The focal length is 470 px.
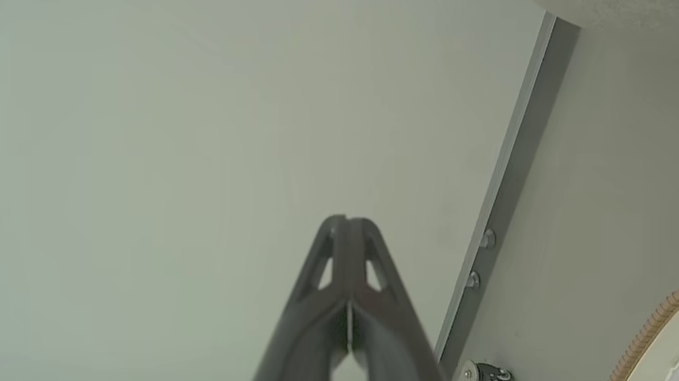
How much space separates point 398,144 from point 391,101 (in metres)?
0.07

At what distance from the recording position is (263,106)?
68.7 centimetres

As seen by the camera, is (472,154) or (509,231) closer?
(472,154)

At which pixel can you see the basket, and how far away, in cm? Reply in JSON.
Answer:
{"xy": [636, 362], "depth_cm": 39.8}

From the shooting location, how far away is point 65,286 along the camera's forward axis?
0.76m

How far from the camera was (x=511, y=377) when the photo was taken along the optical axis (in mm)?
823

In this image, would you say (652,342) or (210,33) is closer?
(652,342)

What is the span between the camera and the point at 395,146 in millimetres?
745

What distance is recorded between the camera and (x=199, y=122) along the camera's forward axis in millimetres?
683

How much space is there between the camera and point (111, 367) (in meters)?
0.85

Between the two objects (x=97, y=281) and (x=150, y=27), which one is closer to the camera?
(x=150, y=27)

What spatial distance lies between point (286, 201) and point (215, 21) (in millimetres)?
285

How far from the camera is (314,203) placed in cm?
77.0

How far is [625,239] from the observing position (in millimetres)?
612

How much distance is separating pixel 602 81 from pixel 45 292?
37.11 inches

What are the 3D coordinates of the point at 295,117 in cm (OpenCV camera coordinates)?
(-6.6, -10.9, 70.2)

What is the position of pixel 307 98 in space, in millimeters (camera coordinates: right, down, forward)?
(-47, -135, 692)

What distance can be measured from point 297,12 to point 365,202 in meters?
0.31
